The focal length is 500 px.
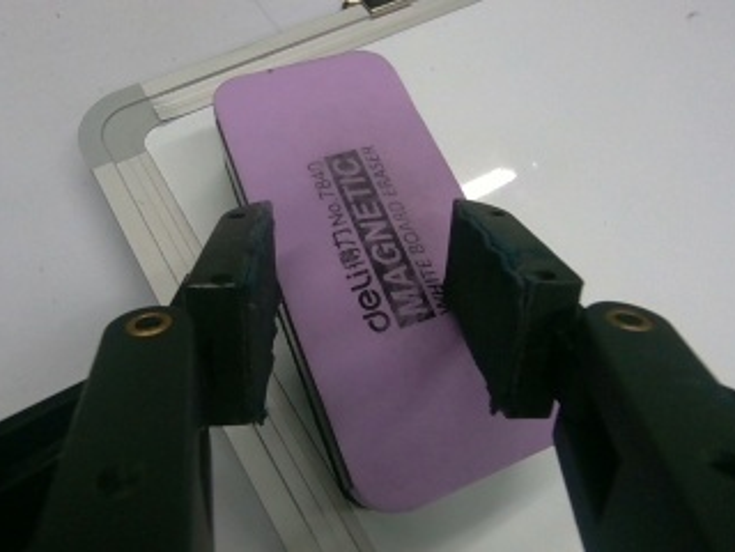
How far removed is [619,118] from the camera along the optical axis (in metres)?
0.178

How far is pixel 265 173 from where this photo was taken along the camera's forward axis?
0.402 ft

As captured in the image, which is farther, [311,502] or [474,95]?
[474,95]

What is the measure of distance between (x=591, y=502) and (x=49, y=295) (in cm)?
13.8

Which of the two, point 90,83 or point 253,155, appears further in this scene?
point 90,83

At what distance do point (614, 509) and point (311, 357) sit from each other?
5.8cm

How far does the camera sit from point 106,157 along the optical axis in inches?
5.57

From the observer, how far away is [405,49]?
179mm

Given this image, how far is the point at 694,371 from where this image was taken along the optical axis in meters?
0.068

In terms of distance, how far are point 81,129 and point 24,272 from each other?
45mm

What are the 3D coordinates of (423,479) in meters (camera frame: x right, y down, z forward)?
(0.011, 0.040, 0.098)

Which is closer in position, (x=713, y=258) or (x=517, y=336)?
(x=517, y=336)

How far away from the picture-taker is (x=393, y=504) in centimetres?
10.1

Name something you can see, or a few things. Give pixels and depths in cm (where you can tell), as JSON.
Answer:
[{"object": "white whiteboard", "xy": [653, 113], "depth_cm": 18.2}, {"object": "purple magnetic whiteboard eraser", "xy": [389, 265]}]

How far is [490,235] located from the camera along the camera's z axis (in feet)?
0.308

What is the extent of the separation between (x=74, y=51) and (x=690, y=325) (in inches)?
8.65

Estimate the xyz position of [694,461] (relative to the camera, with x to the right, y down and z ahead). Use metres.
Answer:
(0.035, 0.020, 0.055)

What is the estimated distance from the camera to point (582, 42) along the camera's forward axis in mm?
192
